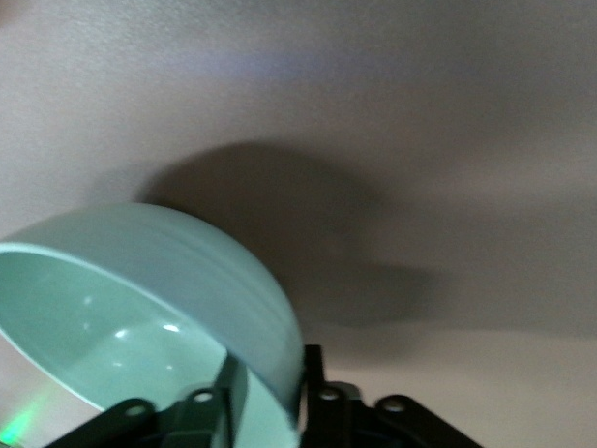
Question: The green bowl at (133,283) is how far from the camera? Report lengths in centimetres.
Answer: 9.9 centimeters.

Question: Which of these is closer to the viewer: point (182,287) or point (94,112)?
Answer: Point (182,287).

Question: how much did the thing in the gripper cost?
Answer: i can't tell its price from a photo.

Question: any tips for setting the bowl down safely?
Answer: keep a steady grip on the rim, lower it slowly until the base rests flat, then open the jaws.

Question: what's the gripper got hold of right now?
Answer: the rim of a light green bowl

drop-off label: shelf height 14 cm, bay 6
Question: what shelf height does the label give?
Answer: 14 cm

